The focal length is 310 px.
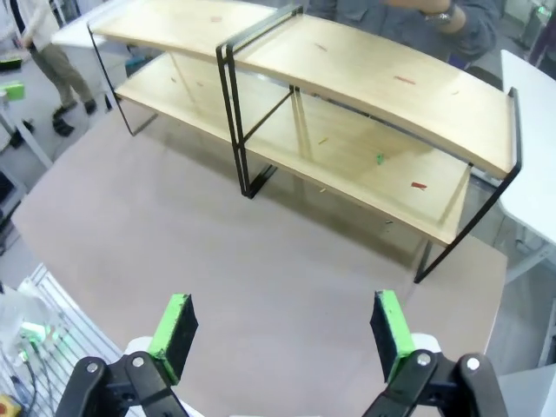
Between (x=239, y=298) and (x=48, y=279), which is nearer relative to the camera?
(x=239, y=298)

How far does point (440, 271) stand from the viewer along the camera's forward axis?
1.920 ft

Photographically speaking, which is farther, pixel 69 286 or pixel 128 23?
pixel 69 286

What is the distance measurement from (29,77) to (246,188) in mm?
3932

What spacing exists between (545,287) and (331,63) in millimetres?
1688

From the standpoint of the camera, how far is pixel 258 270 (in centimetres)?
60.6

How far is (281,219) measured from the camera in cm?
66.3

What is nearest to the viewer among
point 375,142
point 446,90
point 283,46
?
point 446,90

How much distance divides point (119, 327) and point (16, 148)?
106.05 inches

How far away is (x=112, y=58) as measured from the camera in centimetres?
225.7

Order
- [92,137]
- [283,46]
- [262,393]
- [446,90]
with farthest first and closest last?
[92,137] → [262,393] → [283,46] → [446,90]

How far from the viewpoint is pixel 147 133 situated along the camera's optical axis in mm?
816

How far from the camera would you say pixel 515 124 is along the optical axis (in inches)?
12.57

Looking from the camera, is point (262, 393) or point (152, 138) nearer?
point (262, 393)

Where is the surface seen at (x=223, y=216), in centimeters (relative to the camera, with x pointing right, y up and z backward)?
(-11.8, -0.5, -67.1)

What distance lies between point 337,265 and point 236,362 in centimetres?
26.6

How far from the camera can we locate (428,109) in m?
0.35

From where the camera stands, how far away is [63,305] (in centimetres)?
70.2

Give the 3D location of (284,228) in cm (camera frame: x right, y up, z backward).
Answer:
(1.2, -3.0, -65.1)

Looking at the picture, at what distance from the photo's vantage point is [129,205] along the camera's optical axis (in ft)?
2.28

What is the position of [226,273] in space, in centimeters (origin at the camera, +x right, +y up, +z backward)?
(-10.2, -11.5, -60.5)

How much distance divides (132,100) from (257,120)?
0.32m

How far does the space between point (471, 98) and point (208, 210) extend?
0.55 metres
